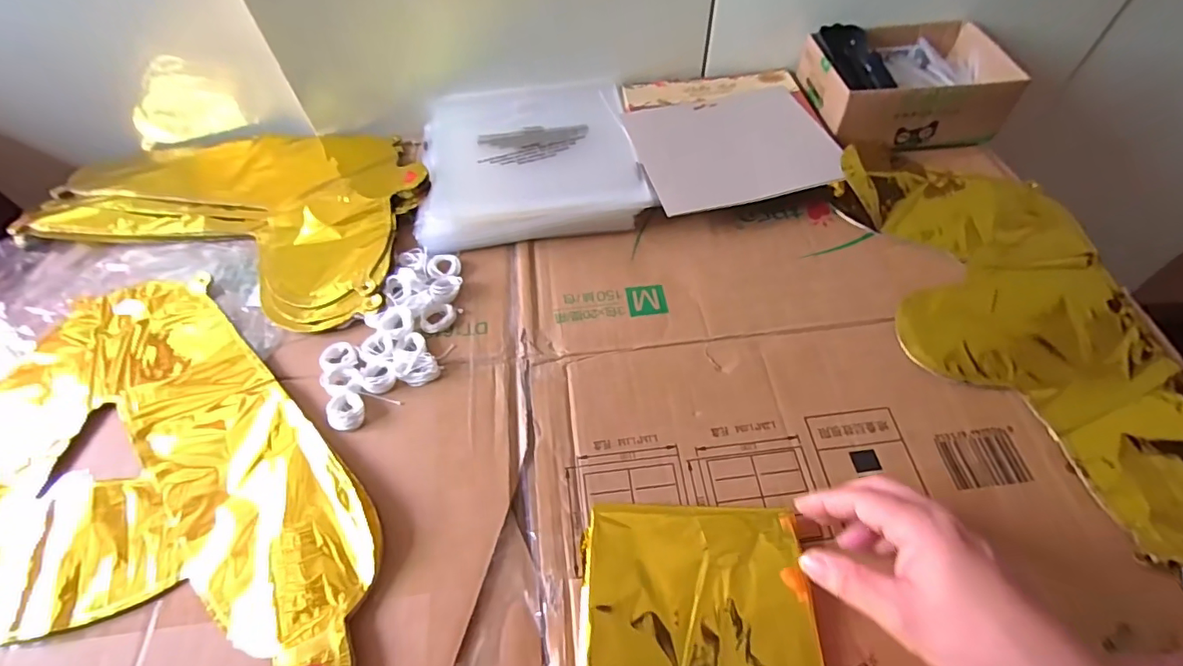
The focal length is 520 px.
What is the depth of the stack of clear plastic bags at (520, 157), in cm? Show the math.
Opposite edges: (414, 226), (656, 195)
True size ≈ 25.4 cm
Size in pixels = sqrt((656 - 414)^2 + (226 - 195)^2) = 244 px
Depth = focal length * true size / size in pixels = 520 * 25.4 / 244 = 54.1 cm
